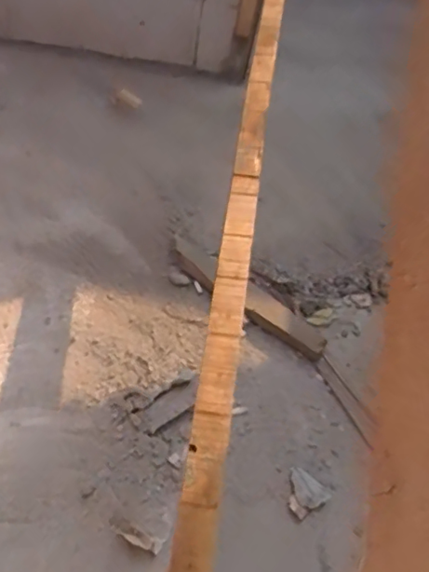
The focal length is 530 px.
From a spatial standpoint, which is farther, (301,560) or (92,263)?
(92,263)

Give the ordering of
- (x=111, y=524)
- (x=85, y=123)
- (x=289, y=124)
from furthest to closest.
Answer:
(x=289, y=124) → (x=85, y=123) → (x=111, y=524)

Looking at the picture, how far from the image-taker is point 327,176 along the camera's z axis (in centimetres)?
136.8

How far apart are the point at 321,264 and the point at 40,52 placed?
1.10m

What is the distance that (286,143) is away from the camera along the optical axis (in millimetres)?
1423

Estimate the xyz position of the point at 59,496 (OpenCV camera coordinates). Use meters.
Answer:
(-0.204, 0.270, 0.685)

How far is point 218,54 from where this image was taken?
1.54 m

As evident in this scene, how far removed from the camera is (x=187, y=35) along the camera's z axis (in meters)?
1.53

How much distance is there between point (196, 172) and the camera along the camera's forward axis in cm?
125.8

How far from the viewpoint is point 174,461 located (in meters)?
0.74

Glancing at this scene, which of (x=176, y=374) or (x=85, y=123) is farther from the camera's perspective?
(x=85, y=123)

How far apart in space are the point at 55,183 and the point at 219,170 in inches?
15.43

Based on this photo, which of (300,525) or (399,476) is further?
(300,525)

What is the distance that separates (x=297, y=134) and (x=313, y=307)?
2.143ft

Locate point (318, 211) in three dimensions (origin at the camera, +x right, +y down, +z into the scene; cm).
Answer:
(23.1, -17.6, 124.7)

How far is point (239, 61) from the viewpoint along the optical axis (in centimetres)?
153.7

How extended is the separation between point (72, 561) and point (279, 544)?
25.9 cm

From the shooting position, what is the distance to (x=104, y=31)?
1518mm

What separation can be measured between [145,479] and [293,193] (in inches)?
30.51

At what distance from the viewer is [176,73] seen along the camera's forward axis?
61.27 inches

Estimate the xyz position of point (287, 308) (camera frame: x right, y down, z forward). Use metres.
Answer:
(0.121, 0.036, 0.964)

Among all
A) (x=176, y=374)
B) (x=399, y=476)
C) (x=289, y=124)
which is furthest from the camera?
(x=289, y=124)

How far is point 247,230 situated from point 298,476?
1.134ft
